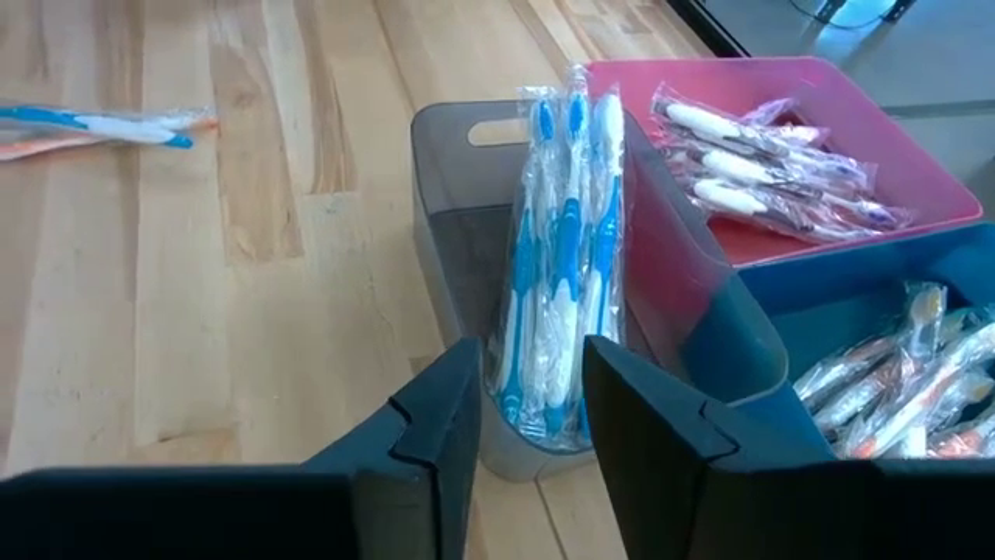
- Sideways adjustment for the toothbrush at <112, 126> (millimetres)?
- Left by 252 mm.
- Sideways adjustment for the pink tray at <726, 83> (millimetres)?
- Right by 180 mm.
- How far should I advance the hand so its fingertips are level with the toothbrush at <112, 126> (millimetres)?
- Around 233 mm.
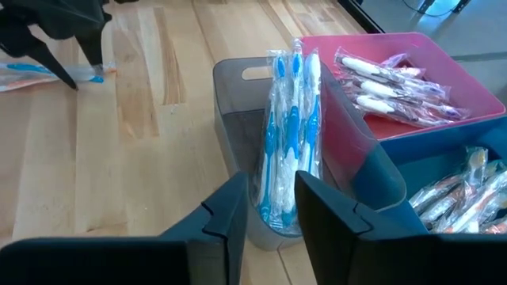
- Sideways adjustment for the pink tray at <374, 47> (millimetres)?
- Right by 188 mm.
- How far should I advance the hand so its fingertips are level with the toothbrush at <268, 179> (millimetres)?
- Around 126 mm.
